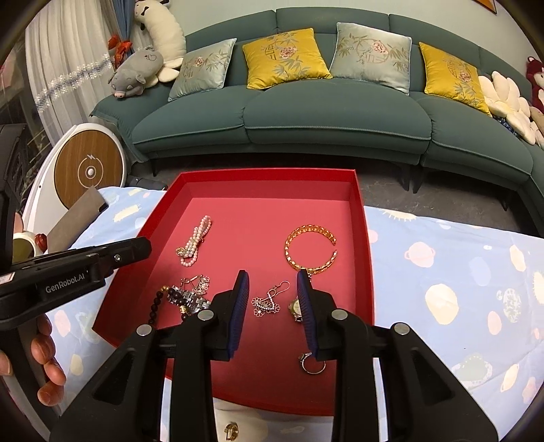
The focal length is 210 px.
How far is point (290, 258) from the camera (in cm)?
21.1
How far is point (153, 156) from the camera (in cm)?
103.0
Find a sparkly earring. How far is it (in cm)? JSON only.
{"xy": [267, 302], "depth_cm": 18.7}
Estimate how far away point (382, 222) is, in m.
0.232
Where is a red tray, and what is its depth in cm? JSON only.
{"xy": [360, 217], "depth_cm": 19.2}
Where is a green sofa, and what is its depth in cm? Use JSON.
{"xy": [306, 112], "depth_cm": 65.1}
